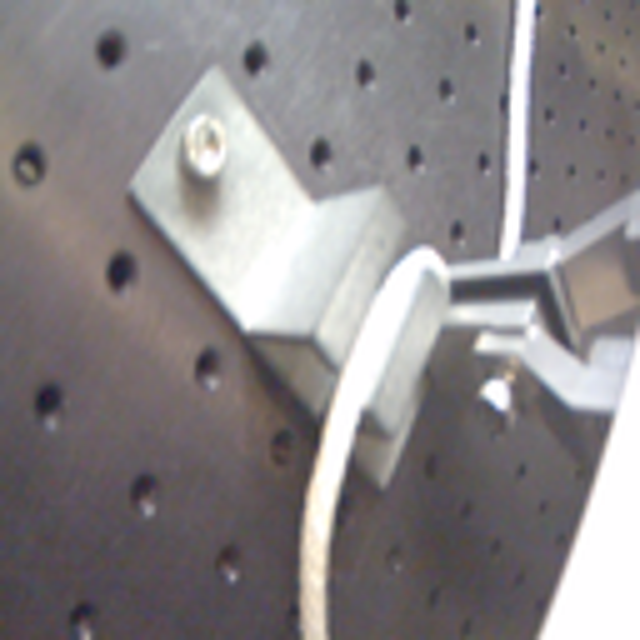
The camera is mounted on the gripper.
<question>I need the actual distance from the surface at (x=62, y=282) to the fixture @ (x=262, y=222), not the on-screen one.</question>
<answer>Around 4.4 centimetres, point to point.</answer>
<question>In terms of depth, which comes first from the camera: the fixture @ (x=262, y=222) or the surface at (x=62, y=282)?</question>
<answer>The surface at (x=62, y=282) is the nearer one.</answer>
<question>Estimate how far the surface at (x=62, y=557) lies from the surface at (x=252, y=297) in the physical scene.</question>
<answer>About 5.7 centimetres.</answer>
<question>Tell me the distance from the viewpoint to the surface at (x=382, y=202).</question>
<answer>About 10.2 centimetres from the camera.</answer>
